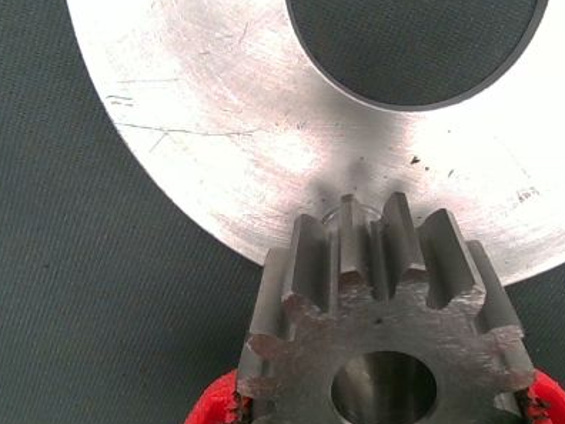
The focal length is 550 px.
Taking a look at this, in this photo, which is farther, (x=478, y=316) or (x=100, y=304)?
(x=100, y=304)

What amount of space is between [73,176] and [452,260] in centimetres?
9.1

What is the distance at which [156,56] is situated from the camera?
0.113 meters

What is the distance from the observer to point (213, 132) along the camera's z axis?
0.383 ft

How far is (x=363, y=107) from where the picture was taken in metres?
0.112

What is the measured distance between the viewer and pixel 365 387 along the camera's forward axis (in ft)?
0.265

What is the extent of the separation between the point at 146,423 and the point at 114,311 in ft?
0.115

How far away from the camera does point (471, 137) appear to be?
0.111 metres

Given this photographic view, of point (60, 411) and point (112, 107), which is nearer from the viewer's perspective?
point (112, 107)

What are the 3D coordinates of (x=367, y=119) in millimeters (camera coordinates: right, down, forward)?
(17, -19, 112)

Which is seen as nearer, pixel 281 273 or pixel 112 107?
pixel 281 273

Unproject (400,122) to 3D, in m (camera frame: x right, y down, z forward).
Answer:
(0.024, -0.018, 0.111)

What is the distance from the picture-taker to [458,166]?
4.43 inches

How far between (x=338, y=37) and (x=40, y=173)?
0.243 feet

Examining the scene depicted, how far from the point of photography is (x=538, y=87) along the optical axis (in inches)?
4.17

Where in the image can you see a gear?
(388, 351)

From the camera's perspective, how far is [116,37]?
0.113m
